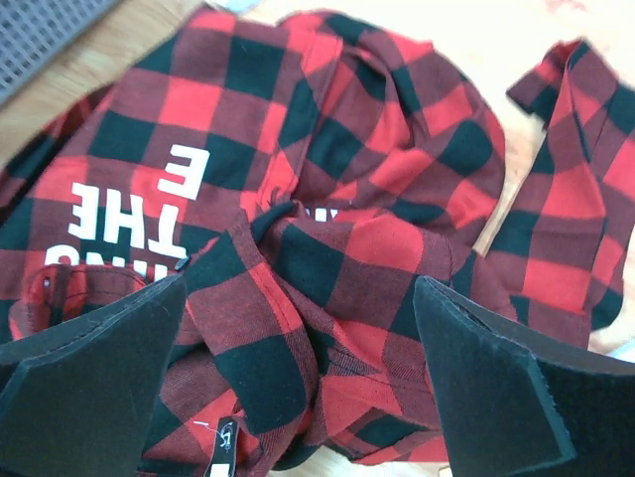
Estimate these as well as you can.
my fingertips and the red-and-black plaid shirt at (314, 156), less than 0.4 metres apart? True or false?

True.

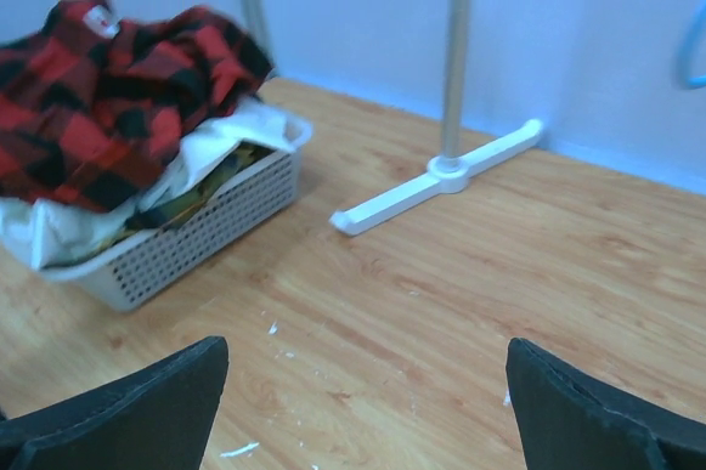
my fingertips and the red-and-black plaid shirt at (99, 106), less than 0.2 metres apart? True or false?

False.

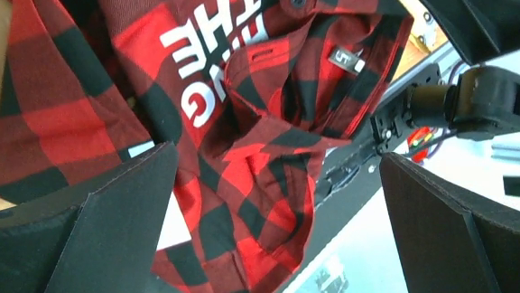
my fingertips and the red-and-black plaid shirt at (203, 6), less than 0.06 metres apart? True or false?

False.

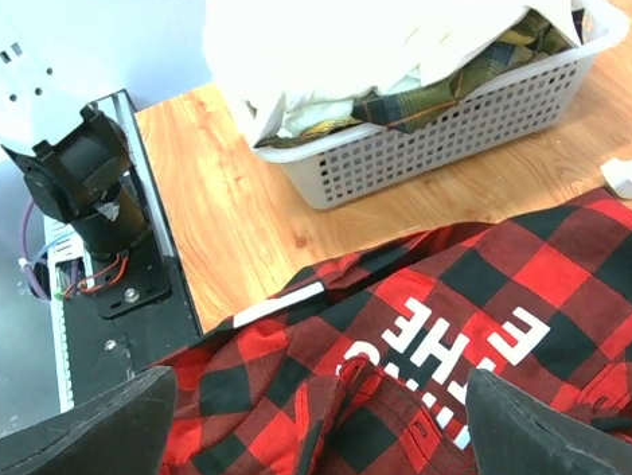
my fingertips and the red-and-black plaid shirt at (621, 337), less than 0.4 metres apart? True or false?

True.

